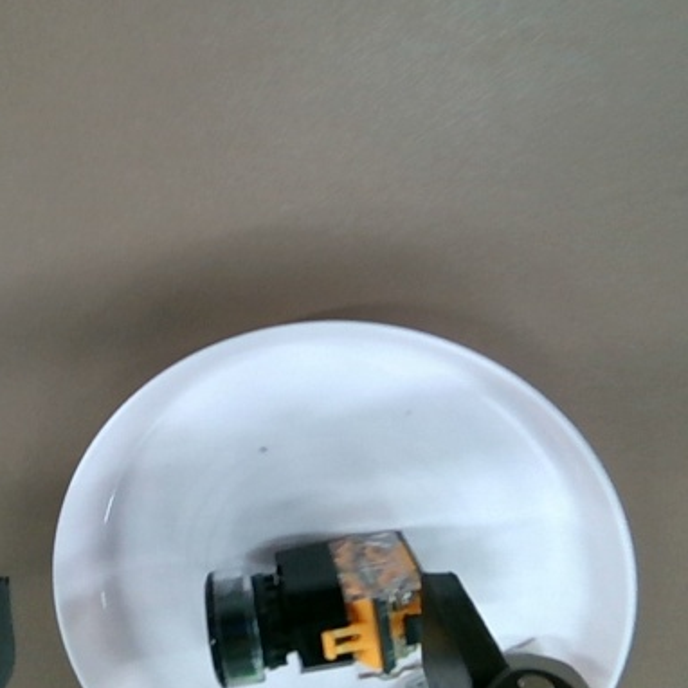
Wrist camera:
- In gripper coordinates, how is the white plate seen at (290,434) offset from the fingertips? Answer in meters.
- right 0.021 m, up 0.019 m, forward 0.069 m
